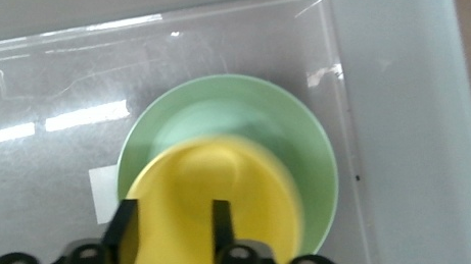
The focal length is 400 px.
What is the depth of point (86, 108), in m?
0.257
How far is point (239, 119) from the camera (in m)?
0.259
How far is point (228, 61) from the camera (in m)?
0.261
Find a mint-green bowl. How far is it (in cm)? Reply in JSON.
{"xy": [309, 135], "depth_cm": 22.4}
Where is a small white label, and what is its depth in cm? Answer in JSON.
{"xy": [102, 195], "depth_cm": 25.6}
